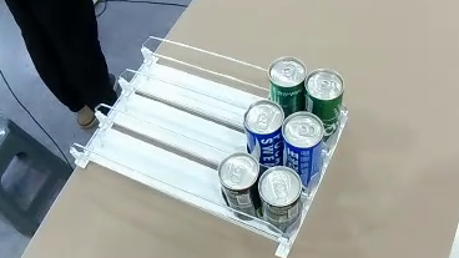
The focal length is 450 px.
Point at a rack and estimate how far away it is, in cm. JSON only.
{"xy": [172, 126], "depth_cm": 72.9}
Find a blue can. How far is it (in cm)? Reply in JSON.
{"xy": [263, 117], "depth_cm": 55.6}
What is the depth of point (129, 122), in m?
0.744
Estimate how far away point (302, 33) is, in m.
0.792
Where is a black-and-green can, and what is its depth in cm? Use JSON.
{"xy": [286, 72], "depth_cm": 58.2}
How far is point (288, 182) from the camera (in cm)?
53.1
